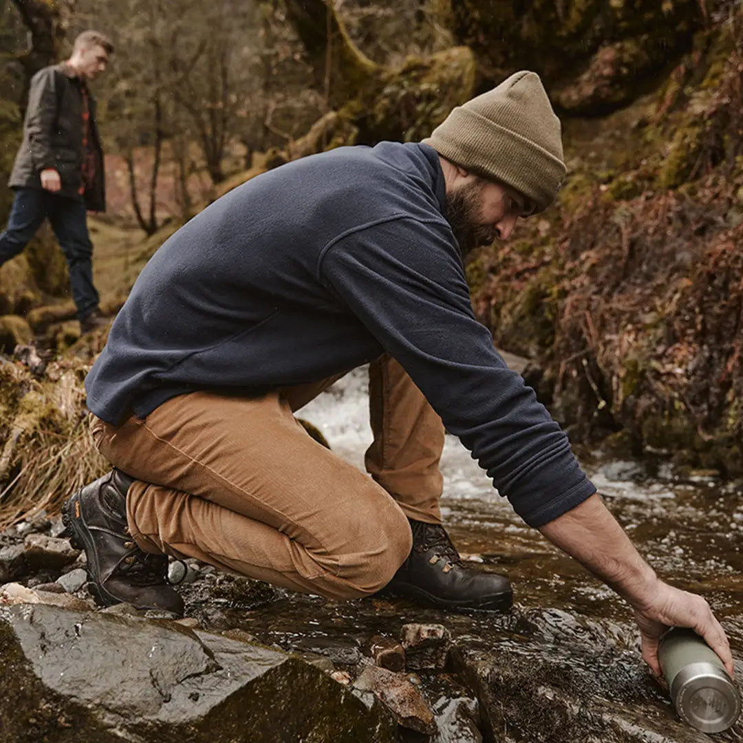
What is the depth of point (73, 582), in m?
3.141
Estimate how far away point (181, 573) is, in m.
3.162
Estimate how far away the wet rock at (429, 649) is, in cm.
263.1
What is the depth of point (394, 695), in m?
2.250
